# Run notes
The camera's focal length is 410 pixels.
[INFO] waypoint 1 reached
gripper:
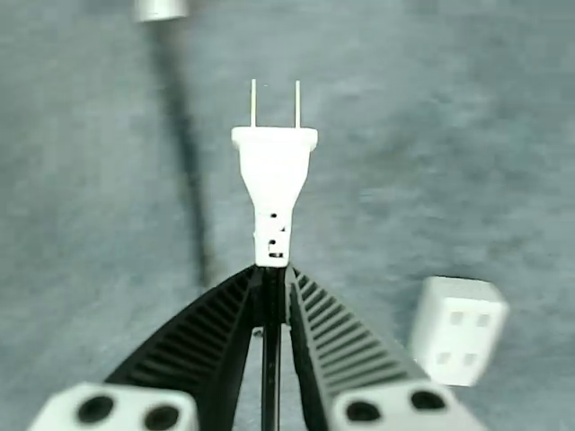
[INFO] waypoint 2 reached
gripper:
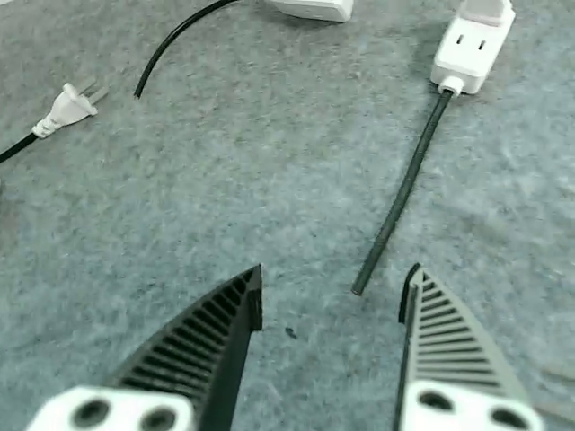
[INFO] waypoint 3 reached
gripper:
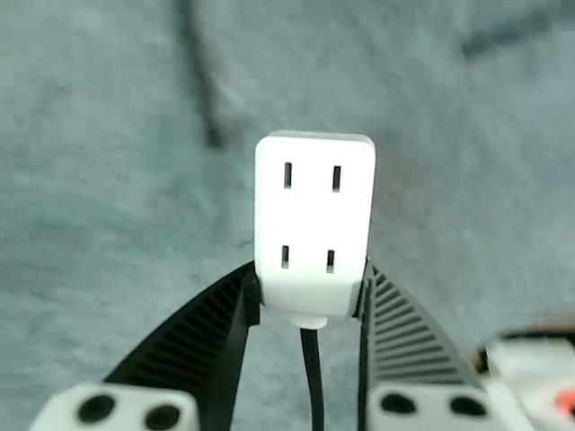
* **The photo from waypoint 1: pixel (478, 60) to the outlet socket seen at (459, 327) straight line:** 5 inches
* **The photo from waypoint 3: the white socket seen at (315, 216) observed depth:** 5 inches
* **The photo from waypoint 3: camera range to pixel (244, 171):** 6 inches
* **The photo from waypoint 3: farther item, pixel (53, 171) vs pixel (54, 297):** Pixel (54, 297)
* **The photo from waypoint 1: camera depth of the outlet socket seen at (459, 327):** 7 inches
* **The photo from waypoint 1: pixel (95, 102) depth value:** 6 inches
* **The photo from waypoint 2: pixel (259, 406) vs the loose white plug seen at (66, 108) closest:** Pixel (259, 406)
